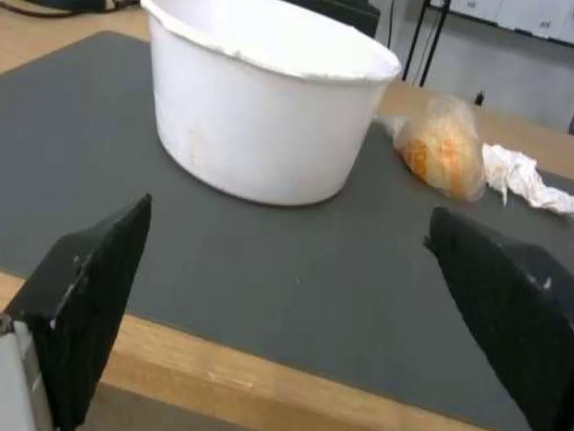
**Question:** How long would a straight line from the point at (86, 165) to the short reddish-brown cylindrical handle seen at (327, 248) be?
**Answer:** I can't find the short reddish-brown cylindrical handle in this picture.

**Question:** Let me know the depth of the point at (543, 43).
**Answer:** I'd say 2.801 m.

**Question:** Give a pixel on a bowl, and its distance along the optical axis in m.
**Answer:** (262, 96), 0.236 m

